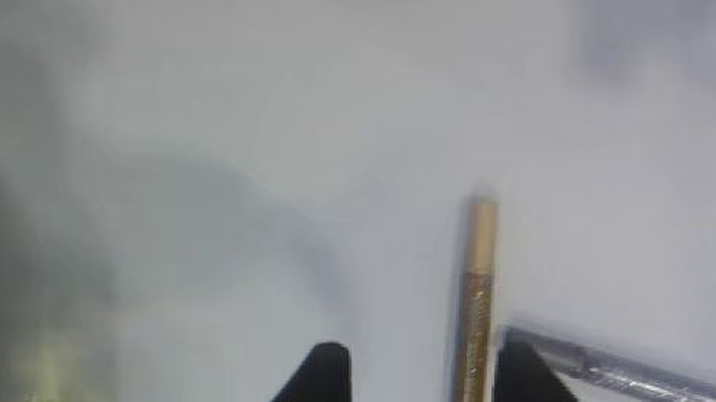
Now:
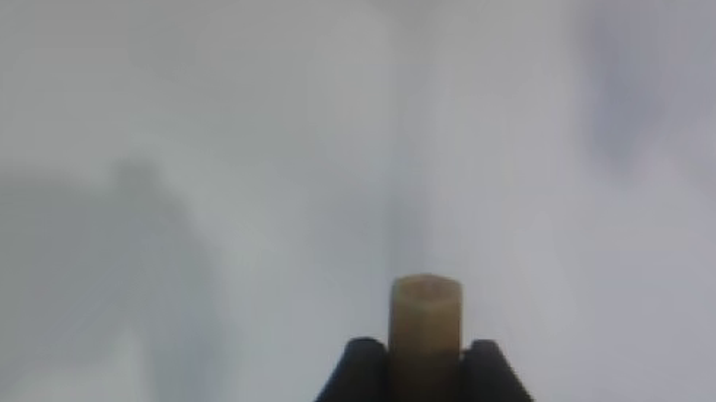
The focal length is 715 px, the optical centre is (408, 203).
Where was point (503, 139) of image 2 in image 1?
[520, 59]
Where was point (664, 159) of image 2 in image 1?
[678, 53]
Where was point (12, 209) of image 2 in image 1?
[147, 172]
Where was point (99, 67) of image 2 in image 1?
[189, 56]
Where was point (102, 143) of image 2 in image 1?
[200, 114]
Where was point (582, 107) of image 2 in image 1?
[592, 18]
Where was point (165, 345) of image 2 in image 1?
[269, 261]
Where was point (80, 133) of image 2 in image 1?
[184, 109]
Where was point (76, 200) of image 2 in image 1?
[189, 160]
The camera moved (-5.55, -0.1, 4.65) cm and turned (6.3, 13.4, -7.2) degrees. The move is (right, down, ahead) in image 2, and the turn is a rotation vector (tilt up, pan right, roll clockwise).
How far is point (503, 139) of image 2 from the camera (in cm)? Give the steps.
Match in image 1: (520, 59)
Lens distortion: small
With the camera's turn undone = (520, 59) rotated by (-6.3, -13.4, 7.2) degrees = (363, 145)
Shift in x = 363 - 503 = -140 px
Pixels from centre = 363 - 408 = -45 px
Depth = (focal length * move right - pixels from centre * move ahead) / shift = (715 * (-5.55) - (-45) * 4.65) / (-140) = (-3968.25 - (-209.25)) / (-140) = -3759 / (-140) = 26.9 cm
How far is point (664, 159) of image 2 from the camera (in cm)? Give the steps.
Match in image 1: (678, 53)
Lens distortion: small
With the camera's turn undone = (678, 53) rotated by (-6.3, -13.4, 7.2) degrees = (508, 162)
Shift in x = 508 - 664 = -156 px
Pixels from centre = 508 - 408 = 100 px
Depth = (focal length * move right - pixels from centre * move ahead) / shift = (715 * (-5.55) - 100 * 4.65) / (-156) = (-3968.25 - 465) / (-156) = -4433.25 / (-156) = 28.4 cm
